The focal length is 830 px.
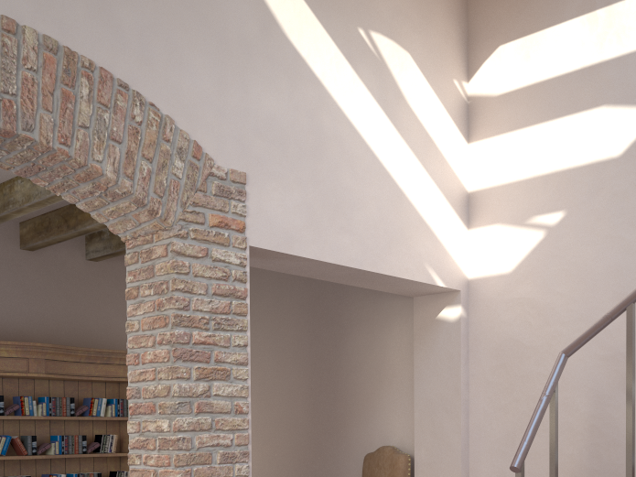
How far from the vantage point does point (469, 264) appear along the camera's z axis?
551 cm

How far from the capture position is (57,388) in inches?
251

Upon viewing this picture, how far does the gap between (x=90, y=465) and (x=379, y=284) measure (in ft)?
9.54

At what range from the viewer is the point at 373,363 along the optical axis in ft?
19.5

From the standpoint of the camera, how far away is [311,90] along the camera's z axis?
4672 mm

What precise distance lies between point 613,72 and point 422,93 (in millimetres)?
1105

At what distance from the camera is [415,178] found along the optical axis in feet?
17.2

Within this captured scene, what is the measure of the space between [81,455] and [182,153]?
3198 mm

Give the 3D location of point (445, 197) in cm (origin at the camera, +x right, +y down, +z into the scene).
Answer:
(80, -25, 542)

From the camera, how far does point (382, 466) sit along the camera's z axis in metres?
5.54

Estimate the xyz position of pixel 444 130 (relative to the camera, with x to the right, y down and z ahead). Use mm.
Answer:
(794, -649, 5514)

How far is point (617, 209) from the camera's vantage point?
4867mm

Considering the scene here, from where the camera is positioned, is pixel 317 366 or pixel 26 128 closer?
pixel 26 128

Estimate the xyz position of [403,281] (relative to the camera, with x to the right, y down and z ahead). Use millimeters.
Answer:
(514, 256, 5105)

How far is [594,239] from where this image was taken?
4928mm

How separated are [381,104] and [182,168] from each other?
155 centimetres

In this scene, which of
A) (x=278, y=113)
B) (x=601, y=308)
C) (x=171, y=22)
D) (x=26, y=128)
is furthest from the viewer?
(x=601, y=308)

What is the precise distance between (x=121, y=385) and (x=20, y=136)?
367 cm

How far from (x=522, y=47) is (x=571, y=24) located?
13.1 inches

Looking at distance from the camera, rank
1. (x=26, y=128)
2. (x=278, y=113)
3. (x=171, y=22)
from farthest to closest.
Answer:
(x=278, y=113) → (x=171, y=22) → (x=26, y=128)

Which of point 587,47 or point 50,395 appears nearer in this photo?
point 587,47

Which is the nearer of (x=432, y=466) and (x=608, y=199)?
(x=608, y=199)

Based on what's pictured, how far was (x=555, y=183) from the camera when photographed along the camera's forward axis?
17.0 feet
